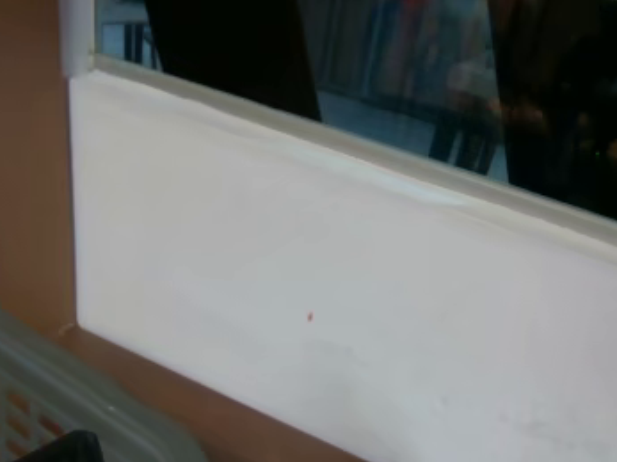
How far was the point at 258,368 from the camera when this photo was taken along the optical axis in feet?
2.438

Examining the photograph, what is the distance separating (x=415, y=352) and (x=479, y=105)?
0.893ft

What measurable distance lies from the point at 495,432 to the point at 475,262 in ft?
0.672

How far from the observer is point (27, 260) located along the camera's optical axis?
752mm

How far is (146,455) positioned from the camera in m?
0.352

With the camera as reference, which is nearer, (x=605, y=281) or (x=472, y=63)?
(x=605, y=281)

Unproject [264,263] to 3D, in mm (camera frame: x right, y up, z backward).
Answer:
(-50, -39, -684)

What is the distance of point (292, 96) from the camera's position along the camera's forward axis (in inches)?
25.53

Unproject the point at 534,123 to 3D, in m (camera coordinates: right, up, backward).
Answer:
(0.217, 0.104, -0.539)

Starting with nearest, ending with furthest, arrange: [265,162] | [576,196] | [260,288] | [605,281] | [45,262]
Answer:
[605,281] < [576,196] < [265,162] < [260,288] < [45,262]

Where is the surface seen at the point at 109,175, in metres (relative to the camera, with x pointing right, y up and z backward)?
(-0.242, 0.068, -0.747)

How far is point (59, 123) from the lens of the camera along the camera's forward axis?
28.69 inches

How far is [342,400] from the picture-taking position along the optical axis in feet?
2.294

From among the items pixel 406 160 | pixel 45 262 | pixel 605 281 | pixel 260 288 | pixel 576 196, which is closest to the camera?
pixel 605 281

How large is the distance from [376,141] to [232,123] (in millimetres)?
158

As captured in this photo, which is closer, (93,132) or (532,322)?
(532,322)

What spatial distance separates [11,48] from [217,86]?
20.9 cm

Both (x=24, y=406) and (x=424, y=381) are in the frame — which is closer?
(x=24, y=406)

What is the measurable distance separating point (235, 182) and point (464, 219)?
0.261m

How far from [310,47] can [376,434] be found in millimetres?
455

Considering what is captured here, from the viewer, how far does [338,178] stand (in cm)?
60.3

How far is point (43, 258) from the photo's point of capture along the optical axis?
77.5cm

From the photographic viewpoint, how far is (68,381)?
0.385 meters
